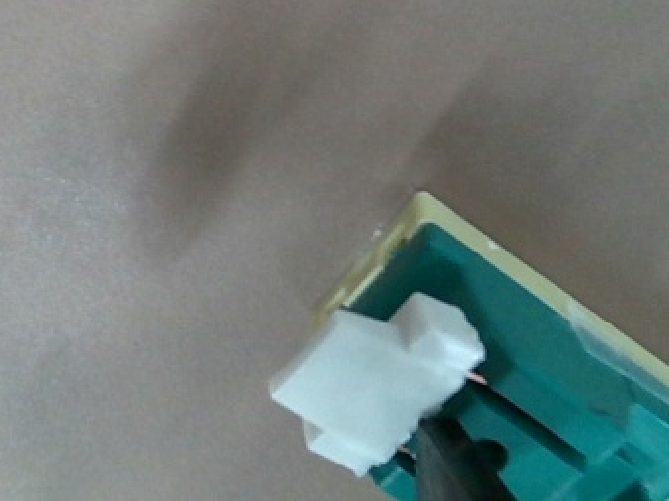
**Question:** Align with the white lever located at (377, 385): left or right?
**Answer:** Looks like right.

